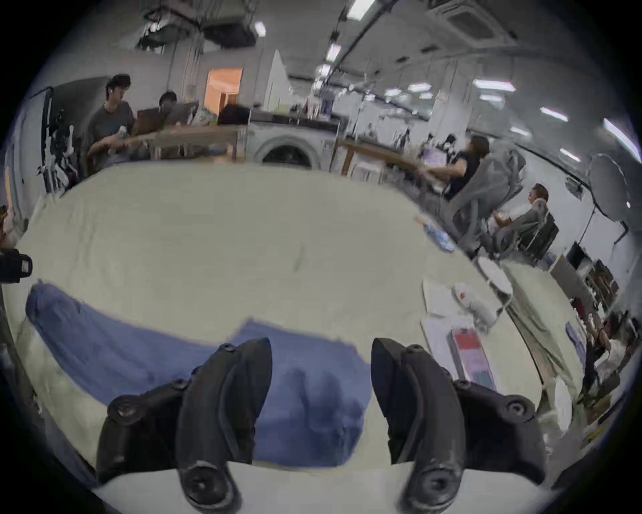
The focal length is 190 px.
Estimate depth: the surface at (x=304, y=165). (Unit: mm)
approximately 1230 millimetres

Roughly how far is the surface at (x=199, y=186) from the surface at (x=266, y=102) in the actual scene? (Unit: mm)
approximately 6225 millimetres

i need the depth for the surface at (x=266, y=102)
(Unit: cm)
approximately 452.5 centimetres

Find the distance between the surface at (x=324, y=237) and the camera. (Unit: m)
approximately 0.429 metres

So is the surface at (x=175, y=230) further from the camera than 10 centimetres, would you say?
yes

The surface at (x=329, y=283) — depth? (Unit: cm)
approximately 32.0 centimetres

